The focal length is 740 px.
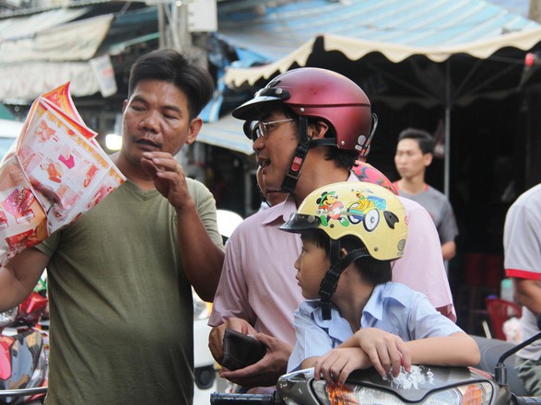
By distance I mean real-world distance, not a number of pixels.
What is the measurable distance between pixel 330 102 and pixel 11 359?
6.21 feet

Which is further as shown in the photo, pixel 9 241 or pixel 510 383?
pixel 510 383

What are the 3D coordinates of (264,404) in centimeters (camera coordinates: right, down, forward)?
(-1, 53, 192)

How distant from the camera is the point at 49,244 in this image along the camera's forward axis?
268cm

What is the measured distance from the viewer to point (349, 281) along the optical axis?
2.10 m

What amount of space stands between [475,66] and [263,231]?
6.52m

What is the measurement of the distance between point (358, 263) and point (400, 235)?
0.14m

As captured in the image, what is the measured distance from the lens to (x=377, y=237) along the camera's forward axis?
203cm

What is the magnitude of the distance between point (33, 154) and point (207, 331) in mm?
2432

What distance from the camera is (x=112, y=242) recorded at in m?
2.72

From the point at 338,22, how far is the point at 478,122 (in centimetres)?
384

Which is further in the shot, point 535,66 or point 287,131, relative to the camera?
point 535,66

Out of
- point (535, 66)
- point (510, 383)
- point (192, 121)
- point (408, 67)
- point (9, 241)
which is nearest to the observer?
point (9, 241)

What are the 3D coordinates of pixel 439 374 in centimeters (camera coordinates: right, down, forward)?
(41, 42, 179)

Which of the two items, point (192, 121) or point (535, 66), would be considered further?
point (535, 66)

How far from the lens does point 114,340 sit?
2672 mm

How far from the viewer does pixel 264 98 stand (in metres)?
2.47

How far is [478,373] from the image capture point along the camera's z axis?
1.86 m

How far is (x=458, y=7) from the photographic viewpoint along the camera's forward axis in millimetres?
12424

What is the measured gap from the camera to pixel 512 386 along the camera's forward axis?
3.67m

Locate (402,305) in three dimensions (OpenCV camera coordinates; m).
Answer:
(0.36, 0.28, 2.02)

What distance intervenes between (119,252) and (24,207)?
46 cm

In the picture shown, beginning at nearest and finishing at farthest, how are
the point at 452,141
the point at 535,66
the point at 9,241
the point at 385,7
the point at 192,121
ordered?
the point at 9,241 < the point at 192,121 < the point at 535,66 < the point at 452,141 < the point at 385,7
